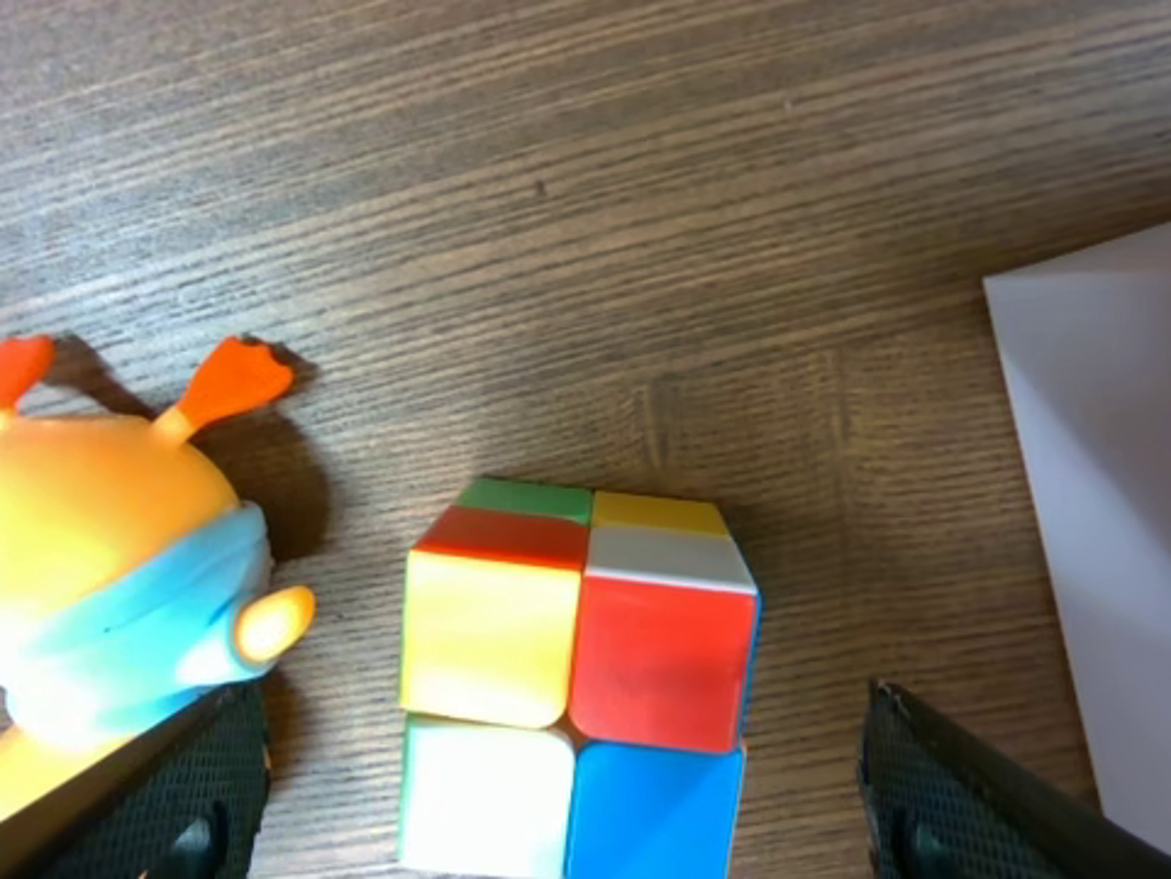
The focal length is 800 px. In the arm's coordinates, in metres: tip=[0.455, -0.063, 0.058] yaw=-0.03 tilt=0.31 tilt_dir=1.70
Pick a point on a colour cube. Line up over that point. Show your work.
Colour cube: pixel (579, 599)
Spot straight below the gripper: (566, 662)
Error right in the picture ≈ 0.002 m
Error up in the picture ≈ 0.009 m
Picture right, in the arm's axes = (cos(yaw), sin(yaw)) = (cos(-0.03), sin(-0.03)) = (1.000, -0.030)
Picture up, in the arm's axes = (-sin(yaw), cos(yaw)) = (0.030, 1.000)
Move = error right × picture right + error up × picture up = 0.002 × (1.000, -0.030) + 0.009 × (0.030, 1.000) = (0.002, 0.009) m
Target = tip + move = (0.455, -0.063) + (0.002, 0.009) = (0.457, -0.054) m
Length of the move = √(0.002² + 0.009²) = 0.009 m
Lined up already (within 0.02 m)? 0.009 < 0.02, so yes
